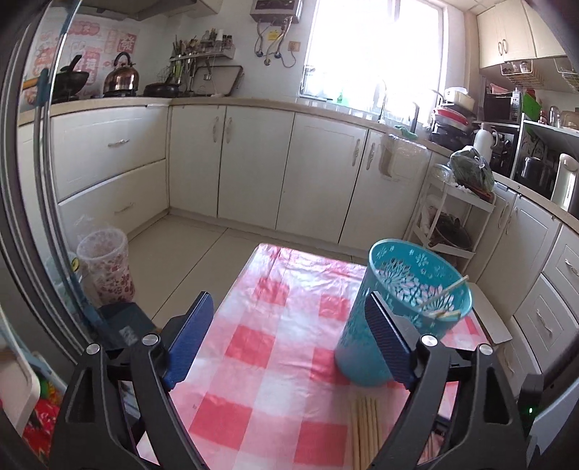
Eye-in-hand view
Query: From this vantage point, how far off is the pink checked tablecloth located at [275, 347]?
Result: 26.9cm.
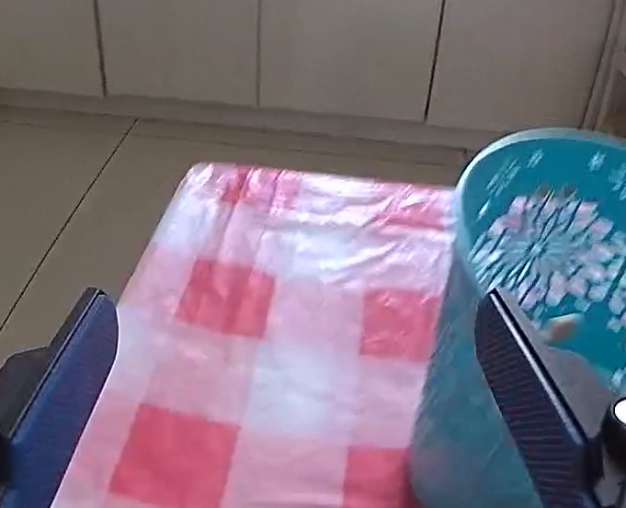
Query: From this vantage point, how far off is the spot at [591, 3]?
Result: 97.2cm.
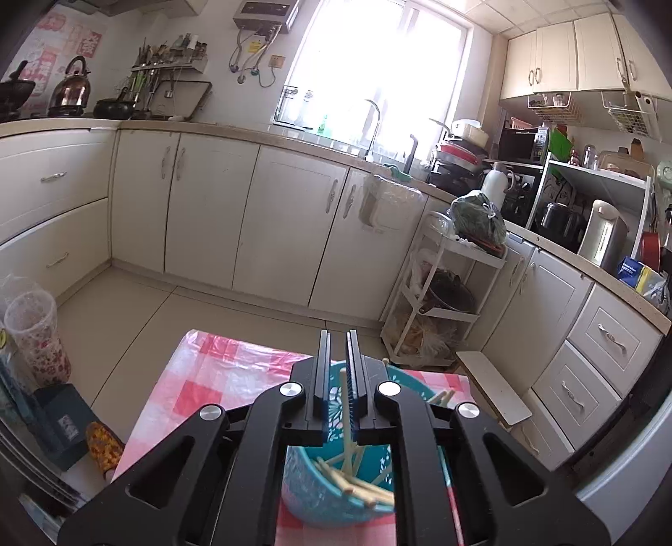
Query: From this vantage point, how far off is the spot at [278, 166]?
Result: 95.4cm.
